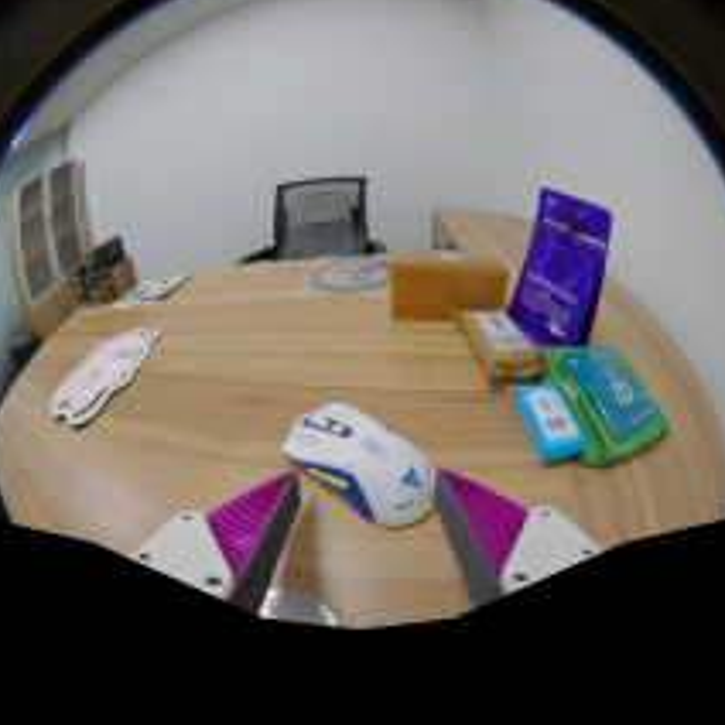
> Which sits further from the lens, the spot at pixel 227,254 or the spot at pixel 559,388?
The spot at pixel 227,254.
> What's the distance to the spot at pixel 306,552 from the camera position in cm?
16.3cm.
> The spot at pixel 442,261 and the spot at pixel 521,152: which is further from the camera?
The spot at pixel 521,152.
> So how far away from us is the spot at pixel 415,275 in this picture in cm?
34.8cm.
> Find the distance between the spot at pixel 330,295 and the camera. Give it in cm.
45.4cm.
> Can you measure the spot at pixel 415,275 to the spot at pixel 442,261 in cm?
4.0cm.
